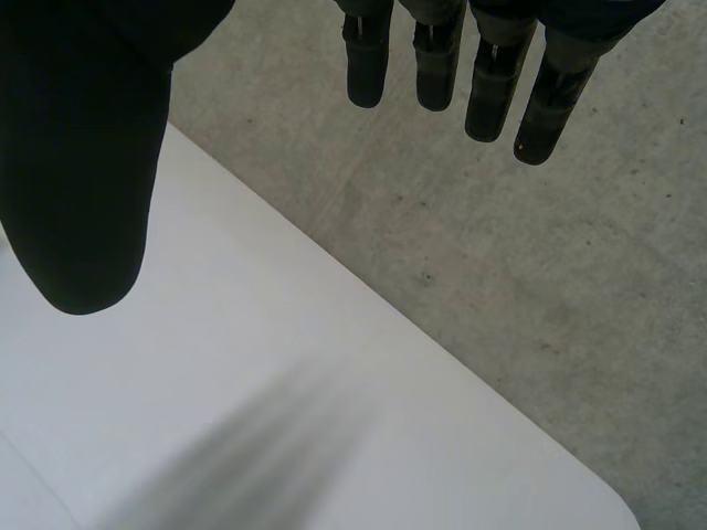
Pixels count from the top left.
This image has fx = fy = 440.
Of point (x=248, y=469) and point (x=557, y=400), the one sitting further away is point (x=557, y=400).
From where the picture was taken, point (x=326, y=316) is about 0.581 m away.
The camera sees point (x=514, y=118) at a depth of 0.614 m.
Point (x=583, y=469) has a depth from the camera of 0.637 m.
